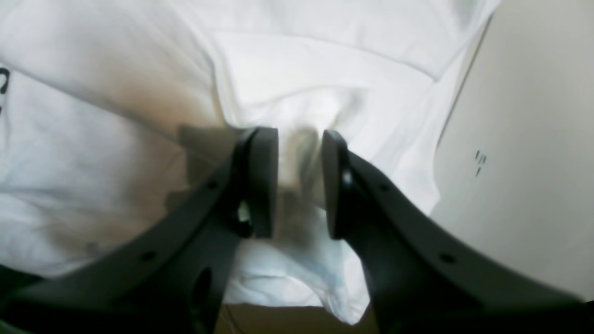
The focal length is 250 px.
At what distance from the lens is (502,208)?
0.618 feet

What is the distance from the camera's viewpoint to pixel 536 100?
162 mm

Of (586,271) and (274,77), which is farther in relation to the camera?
(586,271)

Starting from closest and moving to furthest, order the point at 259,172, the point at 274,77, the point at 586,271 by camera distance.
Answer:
the point at 259,172 → the point at 274,77 → the point at 586,271

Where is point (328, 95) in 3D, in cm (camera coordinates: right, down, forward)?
(1.5, -3.5, 12.5)

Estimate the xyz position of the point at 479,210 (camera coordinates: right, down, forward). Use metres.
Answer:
(0.132, 0.031, 0.185)

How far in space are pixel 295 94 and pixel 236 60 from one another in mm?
30

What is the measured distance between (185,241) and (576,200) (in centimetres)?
28.5

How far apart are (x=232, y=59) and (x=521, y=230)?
0.803 feet

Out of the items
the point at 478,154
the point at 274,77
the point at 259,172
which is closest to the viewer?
the point at 259,172

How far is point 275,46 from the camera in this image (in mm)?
117

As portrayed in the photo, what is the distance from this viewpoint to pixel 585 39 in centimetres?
15.3

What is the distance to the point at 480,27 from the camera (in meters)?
0.138

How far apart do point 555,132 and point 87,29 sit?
10.85 inches

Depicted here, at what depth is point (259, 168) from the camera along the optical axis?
88 millimetres

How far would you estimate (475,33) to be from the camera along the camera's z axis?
0.458ft

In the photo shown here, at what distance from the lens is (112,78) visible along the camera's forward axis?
0.110 m

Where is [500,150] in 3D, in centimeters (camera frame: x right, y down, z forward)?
(13.7, -1.1, 17.0)

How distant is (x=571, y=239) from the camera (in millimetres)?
214

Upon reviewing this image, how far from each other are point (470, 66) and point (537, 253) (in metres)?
0.180

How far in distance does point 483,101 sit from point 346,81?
0.096m

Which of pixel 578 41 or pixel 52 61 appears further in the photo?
pixel 578 41

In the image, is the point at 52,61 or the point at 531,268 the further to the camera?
the point at 531,268
